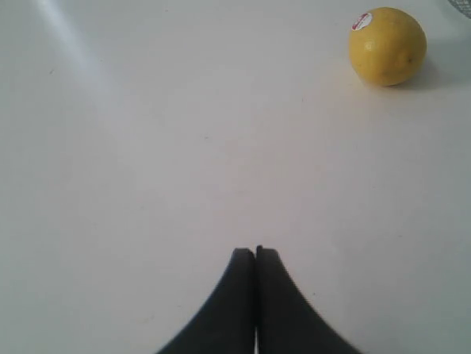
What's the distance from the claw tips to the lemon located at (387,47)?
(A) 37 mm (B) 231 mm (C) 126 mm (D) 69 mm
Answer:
B
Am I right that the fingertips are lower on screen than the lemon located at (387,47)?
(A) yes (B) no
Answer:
A
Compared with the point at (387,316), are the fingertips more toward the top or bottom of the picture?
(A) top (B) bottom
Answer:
A
